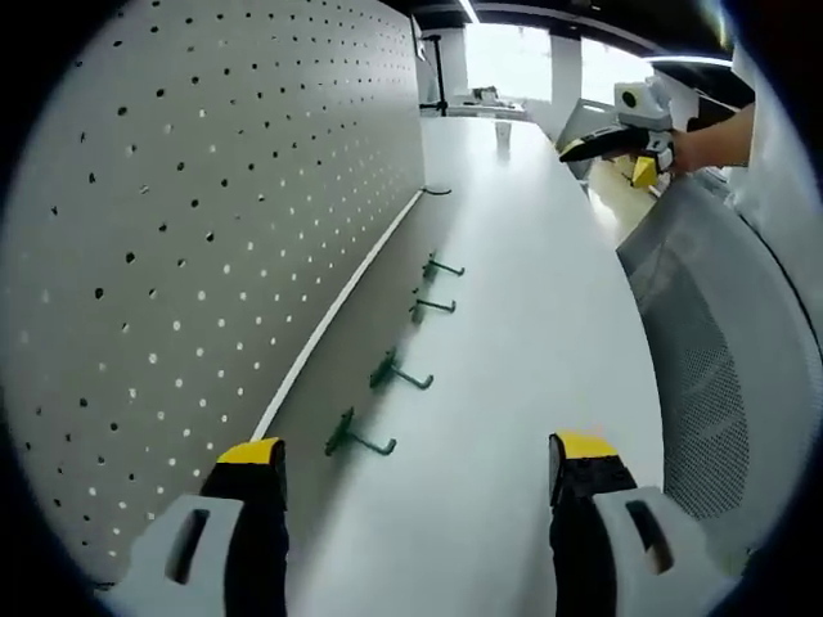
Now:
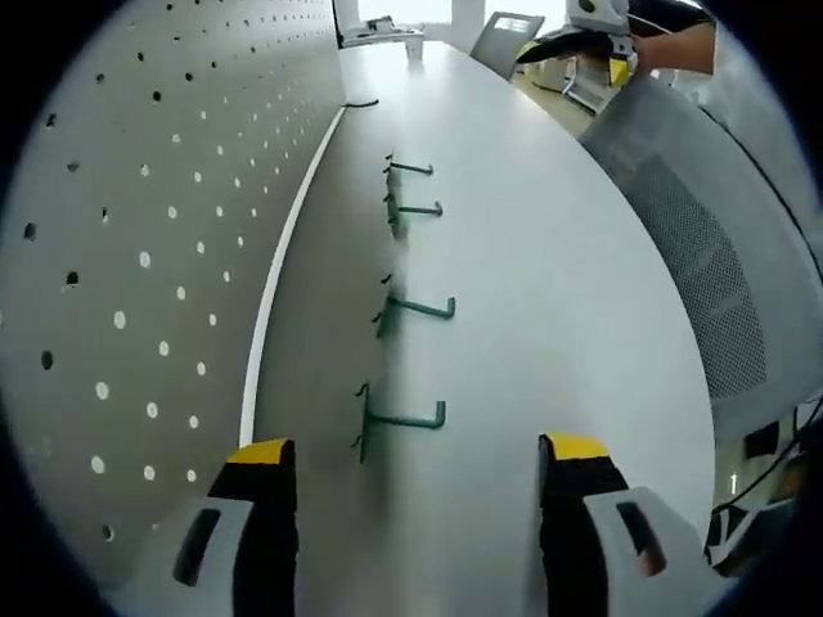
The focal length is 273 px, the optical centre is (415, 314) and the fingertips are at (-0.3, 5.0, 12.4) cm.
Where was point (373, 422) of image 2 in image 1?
[345, 435]
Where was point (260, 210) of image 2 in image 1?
[309, 293]
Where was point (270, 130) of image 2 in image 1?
[338, 200]
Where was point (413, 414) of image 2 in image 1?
[372, 440]
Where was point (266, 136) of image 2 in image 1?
[333, 206]
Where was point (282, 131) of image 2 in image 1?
[351, 206]
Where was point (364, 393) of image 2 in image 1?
[348, 416]
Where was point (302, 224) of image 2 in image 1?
[343, 311]
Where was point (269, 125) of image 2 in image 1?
[338, 194]
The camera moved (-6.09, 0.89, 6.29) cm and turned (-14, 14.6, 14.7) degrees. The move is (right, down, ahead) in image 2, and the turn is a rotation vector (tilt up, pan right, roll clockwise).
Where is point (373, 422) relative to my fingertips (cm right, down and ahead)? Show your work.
In image 1: (345, 435)
Lens distortion: small
With the camera's turn undone = (345, 435) rotated by (14, -14.6, -14.7) degrees = (300, 391)
Parallax in x = 300 − 373 = -73 px
Pixels from centre = 300 − 415 = -115 px
Depth = (focal length × move right − pixels from centre × move ahead) ÷ parallax = (273 × (-6.09) − (-115) × 6.29) ÷ (-73) = (-1662.57 − (-723.35)) ÷ (-73) = -939.22 ÷ (-73) = 12.9 cm
Right of the camera ≈ -2.1 cm
Down from the camera ≈ 5.4 cm
Offset = (right, down, depth) − fingertips = (-2.1, 5.4, 12.9) − (-0.3, 5.0, 12.4) = (-1.8, 0.4, 0.5) cm
Between the fingers? yes
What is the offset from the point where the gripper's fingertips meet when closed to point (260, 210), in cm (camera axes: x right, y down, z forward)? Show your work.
In image 1: (309, 293)
Lens distortion: too large to triangulate
Depth by eye ≈ 15.4 cm
Right of the camera ≈ -10.5 cm
Down from the camera ≈ -7.1 cm
Offset = (right, down, depth) − fingertips = (-10.5, -7.1, 15.4) − (-0.3, 5.0, 12.4) = (-10.2, -12.1, 3.0) cm
Between the fingers? no
